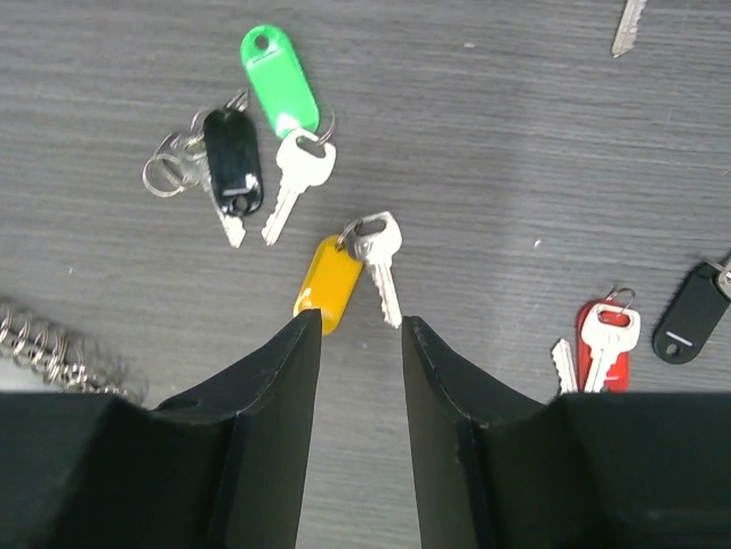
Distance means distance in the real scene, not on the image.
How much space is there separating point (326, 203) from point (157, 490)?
167mm

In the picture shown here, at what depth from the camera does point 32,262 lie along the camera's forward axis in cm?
21.2

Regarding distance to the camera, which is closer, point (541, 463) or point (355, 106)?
point (541, 463)

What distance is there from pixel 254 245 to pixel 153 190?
5.3cm

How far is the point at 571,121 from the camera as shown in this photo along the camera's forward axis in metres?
0.192

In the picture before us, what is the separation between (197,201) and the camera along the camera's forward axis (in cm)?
20.5

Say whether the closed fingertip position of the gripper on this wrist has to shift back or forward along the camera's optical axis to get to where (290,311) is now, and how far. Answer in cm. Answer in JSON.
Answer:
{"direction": "forward", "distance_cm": 5.9}

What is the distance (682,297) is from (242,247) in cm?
19.8

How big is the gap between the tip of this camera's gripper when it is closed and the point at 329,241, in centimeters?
6.3

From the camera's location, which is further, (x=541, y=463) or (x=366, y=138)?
(x=366, y=138)

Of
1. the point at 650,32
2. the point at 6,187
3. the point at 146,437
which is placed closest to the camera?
the point at 146,437

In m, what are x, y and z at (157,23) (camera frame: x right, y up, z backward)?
(-0.093, 0.111, -0.197)

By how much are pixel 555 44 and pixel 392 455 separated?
0.653 feet

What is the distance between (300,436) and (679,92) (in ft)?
0.674

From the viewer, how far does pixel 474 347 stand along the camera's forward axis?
0.676 ft

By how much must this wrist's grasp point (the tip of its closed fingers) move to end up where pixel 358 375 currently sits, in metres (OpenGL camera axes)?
(-0.002, -0.030, -0.061)

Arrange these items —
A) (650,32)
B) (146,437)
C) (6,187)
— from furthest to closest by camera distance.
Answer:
(6,187)
(650,32)
(146,437)

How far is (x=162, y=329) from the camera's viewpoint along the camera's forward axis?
0.213 meters

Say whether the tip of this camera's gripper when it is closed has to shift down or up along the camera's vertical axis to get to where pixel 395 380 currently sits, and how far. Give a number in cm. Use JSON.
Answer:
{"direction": "down", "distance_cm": 3.2}

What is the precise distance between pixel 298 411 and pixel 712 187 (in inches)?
7.86

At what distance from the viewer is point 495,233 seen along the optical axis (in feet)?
0.655

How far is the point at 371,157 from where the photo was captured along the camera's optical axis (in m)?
0.198

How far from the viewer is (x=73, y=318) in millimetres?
215

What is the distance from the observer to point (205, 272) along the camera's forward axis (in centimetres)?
20.9

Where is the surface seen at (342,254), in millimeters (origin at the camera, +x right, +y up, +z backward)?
(-11, 9, -201)

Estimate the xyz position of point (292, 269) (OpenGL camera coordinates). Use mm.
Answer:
(-34, 2, -206)

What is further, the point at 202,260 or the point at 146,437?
the point at 202,260
